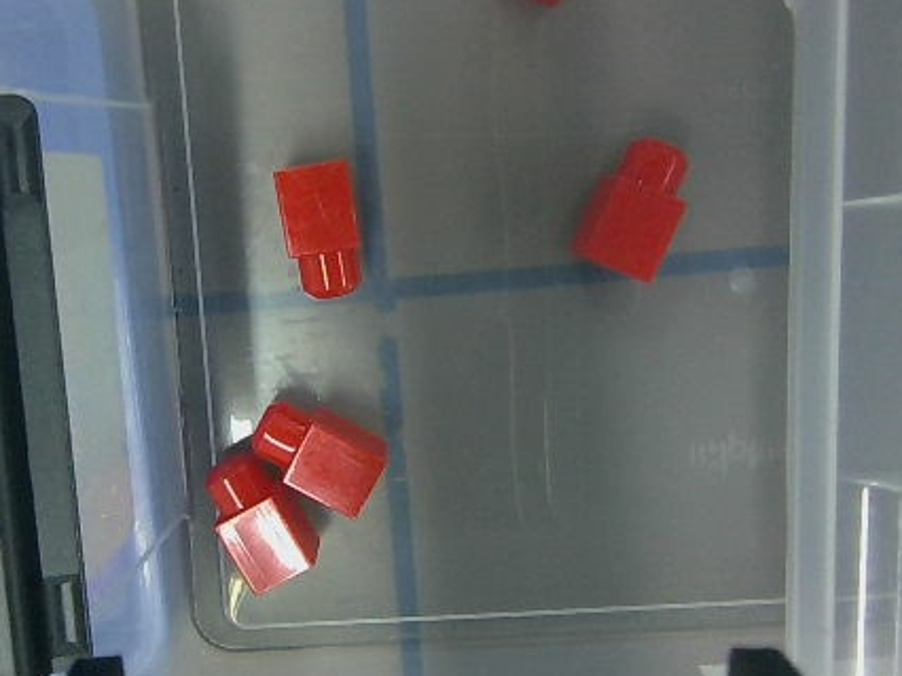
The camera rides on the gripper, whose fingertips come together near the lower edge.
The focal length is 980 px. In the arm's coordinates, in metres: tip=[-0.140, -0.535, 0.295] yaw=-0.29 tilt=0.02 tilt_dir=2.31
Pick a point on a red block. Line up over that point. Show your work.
Red block: at (327, 454)
Going straight down, the gripper lands at: (388, 380)
Gap right in the picture: about -0.028 m
Gap up in the picture: about -0.026 m
Picture right, in the arm's axes = (cos(yaw), sin(yaw)) = (cos(-0.29), sin(-0.29)) = (0.958, -0.286)
Picture up, in the arm's axes = (-sin(yaw), cos(yaw)) = (0.286, 0.958)
Move = gap right * picture right + gap up * picture up = -0.028 * (0.958, -0.286) + (-0.026) * (0.286, 0.958) = (-0.034, -0.017) m
Target = tip + move = (-0.140, -0.535) + (-0.034, -0.017) = (-0.174, -0.552) m
Length of the move = sqrt((-0.034)^2 + (-0.017)^2) = 0.038 m
Lined up before the move (within 0.02 m)? 0.038 >= 0.02, so no
